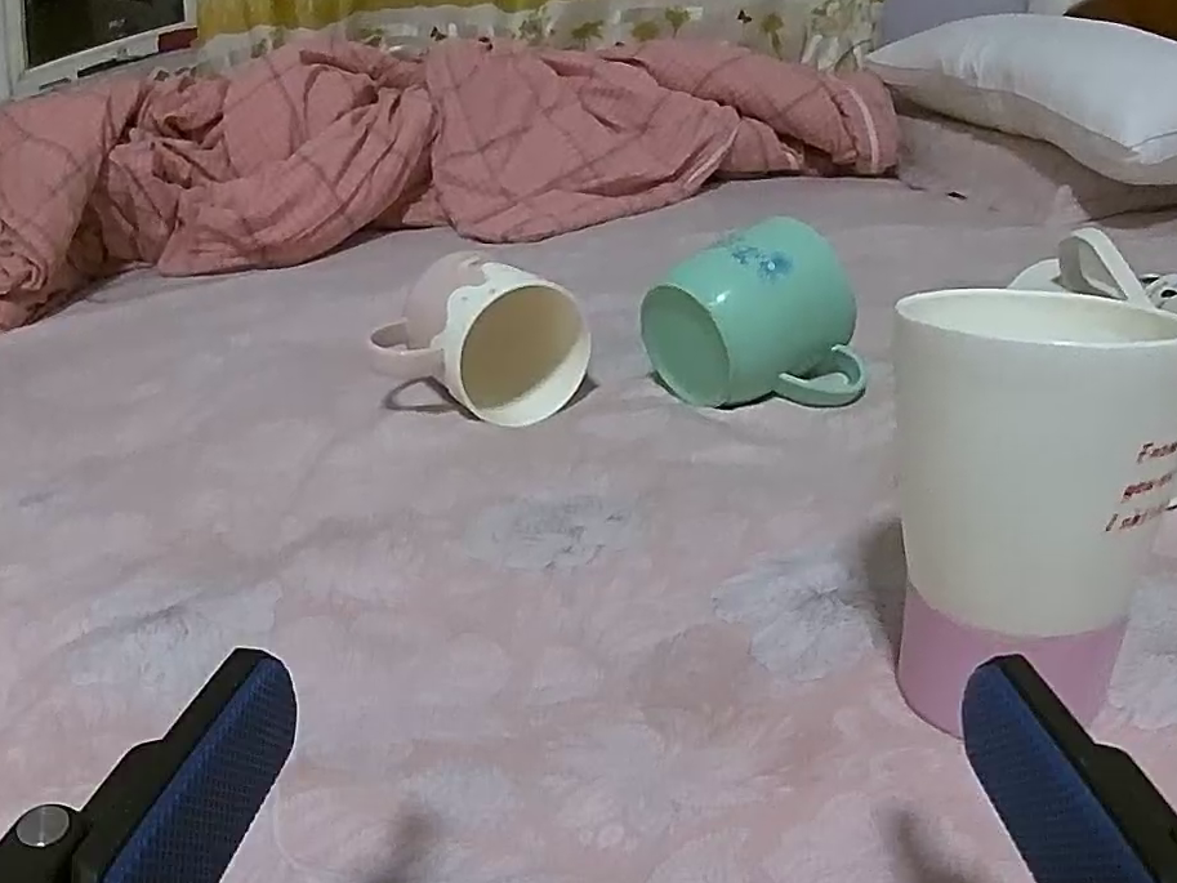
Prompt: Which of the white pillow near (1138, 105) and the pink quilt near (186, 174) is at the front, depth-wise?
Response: the white pillow

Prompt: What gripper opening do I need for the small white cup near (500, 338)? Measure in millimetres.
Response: 75 mm

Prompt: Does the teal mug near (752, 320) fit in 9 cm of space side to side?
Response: nope

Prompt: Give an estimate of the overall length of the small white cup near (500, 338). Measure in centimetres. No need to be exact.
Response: 11 cm

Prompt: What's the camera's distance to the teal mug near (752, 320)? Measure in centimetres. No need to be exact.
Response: 39 cm

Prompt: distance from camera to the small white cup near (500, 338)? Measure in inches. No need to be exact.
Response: 16 in

